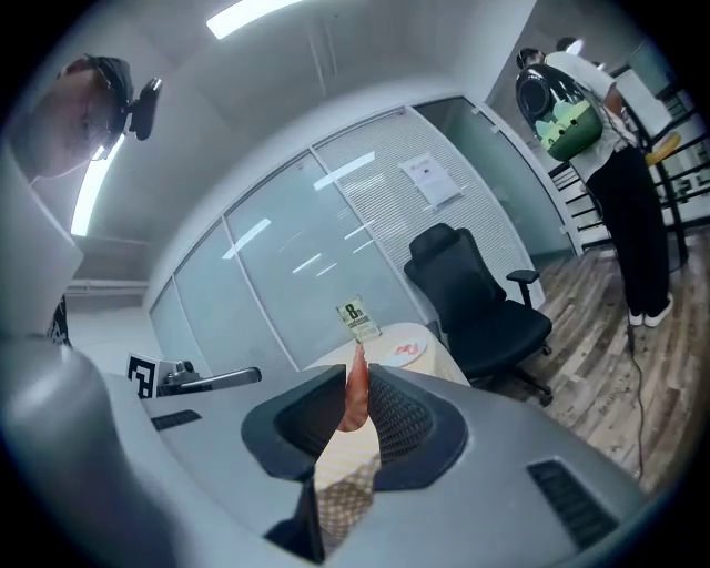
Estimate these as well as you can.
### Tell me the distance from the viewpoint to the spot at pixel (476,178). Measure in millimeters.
1142 mm

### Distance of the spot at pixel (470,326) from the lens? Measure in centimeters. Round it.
92 cm

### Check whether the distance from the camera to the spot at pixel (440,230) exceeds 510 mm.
yes

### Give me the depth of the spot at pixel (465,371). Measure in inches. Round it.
26 in

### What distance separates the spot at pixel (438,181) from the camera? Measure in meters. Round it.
1.18 m

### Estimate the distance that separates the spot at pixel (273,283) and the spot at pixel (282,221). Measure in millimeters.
532 mm

